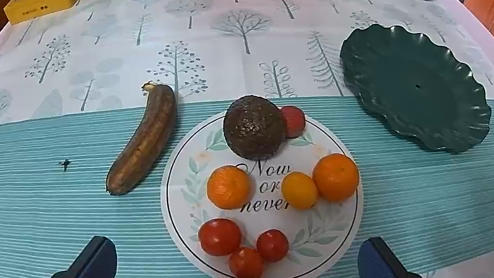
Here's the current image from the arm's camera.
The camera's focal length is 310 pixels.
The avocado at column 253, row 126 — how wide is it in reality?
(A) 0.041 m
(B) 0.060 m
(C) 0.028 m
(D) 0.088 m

(B) 0.060 m

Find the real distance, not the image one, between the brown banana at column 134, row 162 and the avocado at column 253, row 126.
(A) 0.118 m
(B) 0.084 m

(A) 0.118 m

